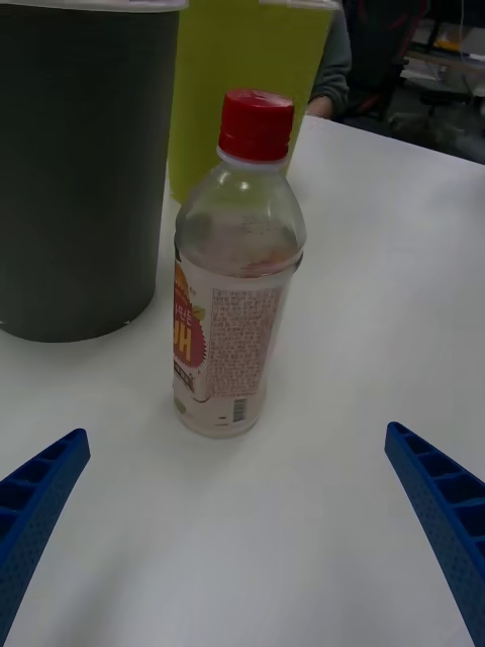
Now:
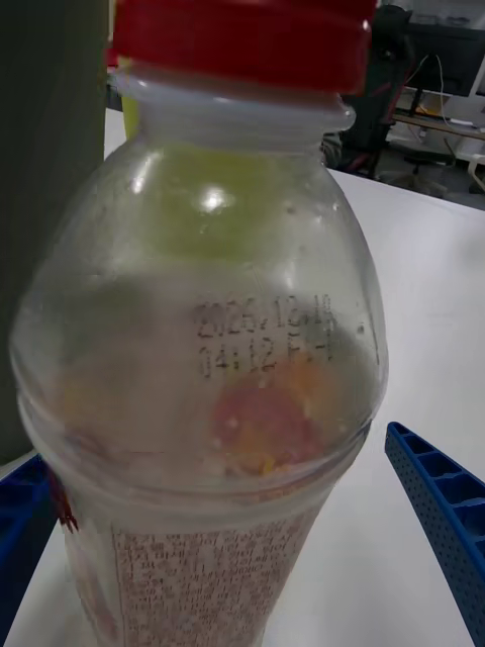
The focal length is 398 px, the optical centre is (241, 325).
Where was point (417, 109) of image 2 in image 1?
[435, 44]
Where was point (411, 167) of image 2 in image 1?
[427, 108]
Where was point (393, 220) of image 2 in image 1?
[383, 171]
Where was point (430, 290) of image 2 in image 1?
[403, 230]
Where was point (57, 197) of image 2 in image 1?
[152, 169]
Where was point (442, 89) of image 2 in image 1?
[461, 21]
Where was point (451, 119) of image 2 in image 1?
[470, 55]
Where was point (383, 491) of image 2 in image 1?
[344, 353]
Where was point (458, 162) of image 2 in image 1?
[476, 100]
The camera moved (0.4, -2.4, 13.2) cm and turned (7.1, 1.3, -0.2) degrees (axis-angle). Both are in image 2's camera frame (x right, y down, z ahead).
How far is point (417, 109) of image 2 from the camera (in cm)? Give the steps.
In image 1: (435, 44)
Lens distortion: small
With the camera's turn undone = (435, 44) rotated by (-7.1, -1.3, 0.2) degrees = (411, 115)
Parallax in x = 411 - 417 = -6 px, too small to triangulate
Depth by eye ≈ 338.6 cm
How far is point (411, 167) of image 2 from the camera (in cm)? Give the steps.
In image 1: (427, 108)
Lens distortion: small
With the camera's turn undone = (427, 108) rotated by (-7.1, -1.3, 0.2) degrees = (407, 171)
Parallax in x = 407 - 411 = -4 px, too small to triangulate
Depth by eye ≈ 417.5 cm
